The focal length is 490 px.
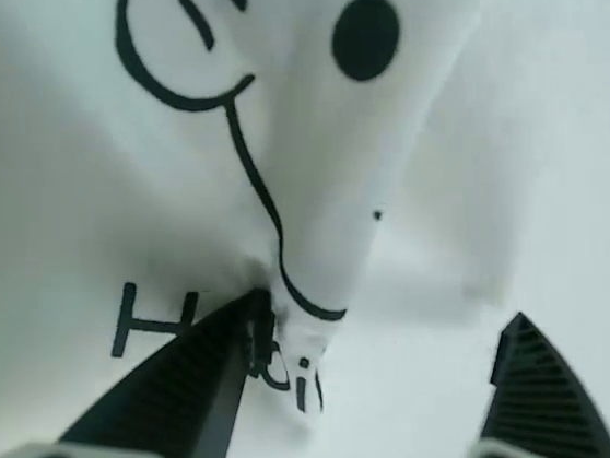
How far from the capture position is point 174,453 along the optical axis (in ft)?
0.264

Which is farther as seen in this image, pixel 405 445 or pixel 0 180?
pixel 405 445

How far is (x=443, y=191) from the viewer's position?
4.54 inches

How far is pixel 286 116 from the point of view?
0.107 m

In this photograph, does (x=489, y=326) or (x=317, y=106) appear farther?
(x=489, y=326)

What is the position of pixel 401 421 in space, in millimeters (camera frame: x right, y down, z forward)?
(28, 56, 142)

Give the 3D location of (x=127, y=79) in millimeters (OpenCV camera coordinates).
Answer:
(-38, -32, 106)

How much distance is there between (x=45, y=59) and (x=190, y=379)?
73 mm

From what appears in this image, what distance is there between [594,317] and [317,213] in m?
0.077

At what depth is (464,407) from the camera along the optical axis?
0.139 meters

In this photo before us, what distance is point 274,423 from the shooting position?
5.63 inches

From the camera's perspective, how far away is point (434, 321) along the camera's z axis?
0.129m

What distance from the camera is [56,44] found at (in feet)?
0.337

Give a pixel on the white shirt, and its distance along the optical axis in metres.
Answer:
(103,141), 0.111 metres

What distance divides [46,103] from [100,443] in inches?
2.84

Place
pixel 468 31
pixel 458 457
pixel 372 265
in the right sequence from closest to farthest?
pixel 468 31, pixel 372 265, pixel 458 457

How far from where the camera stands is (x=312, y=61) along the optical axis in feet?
0.331

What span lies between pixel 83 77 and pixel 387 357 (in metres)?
0.101
